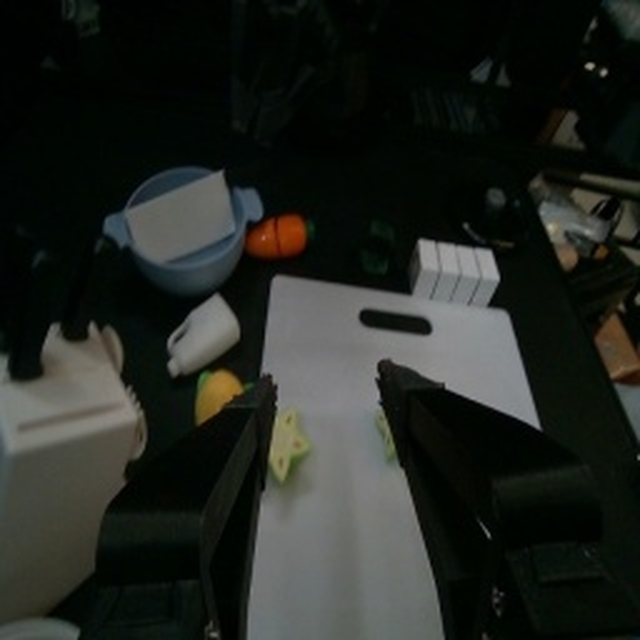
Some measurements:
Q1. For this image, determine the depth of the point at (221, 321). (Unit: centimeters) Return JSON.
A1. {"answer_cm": 37.3}

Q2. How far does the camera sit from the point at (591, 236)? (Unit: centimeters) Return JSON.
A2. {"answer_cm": 89.2}

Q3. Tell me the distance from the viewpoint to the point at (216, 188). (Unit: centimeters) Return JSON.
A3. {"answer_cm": 44.0}

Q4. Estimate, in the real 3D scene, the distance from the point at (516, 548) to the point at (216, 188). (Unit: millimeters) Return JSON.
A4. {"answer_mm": 425}

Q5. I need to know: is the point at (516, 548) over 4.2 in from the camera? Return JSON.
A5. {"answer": false}

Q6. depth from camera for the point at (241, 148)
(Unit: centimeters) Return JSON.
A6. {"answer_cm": 56.9}

